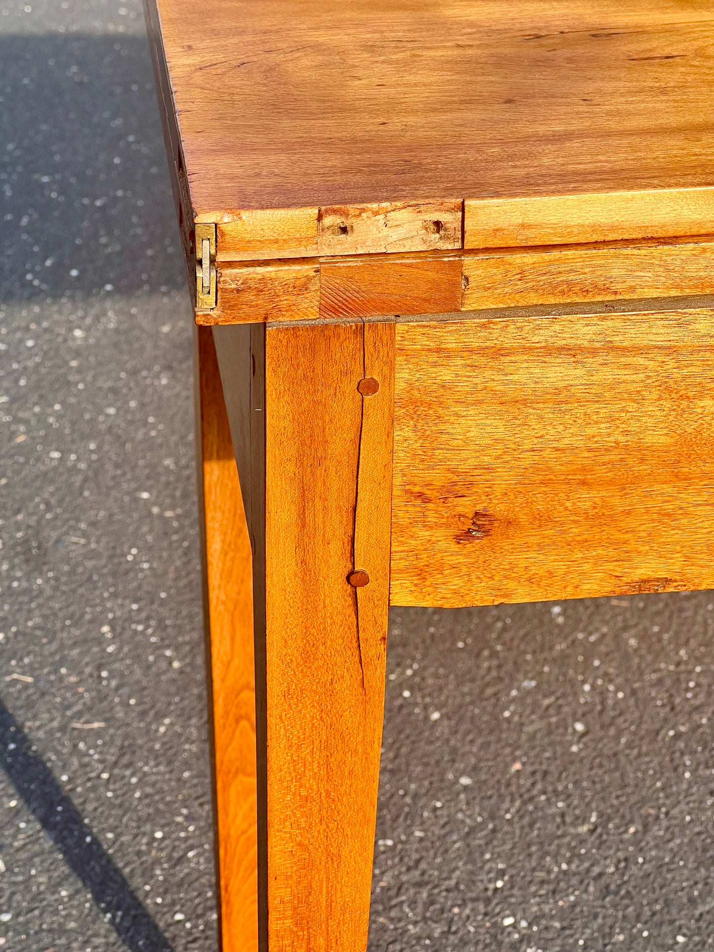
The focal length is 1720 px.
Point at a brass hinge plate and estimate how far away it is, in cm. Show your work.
Location: (206, 267)
Edges: (206, 224), (206, 310)
Span in pixels = 310 - 224 = 86 px
True span ≈ 3.7 cm
Distance from the camera = focal length * true span / span in pixels = 1720 * 3.7 / 86 = 74.0 cm
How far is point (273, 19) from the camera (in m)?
0.996
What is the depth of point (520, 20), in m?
0.990
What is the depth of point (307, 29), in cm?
97.8
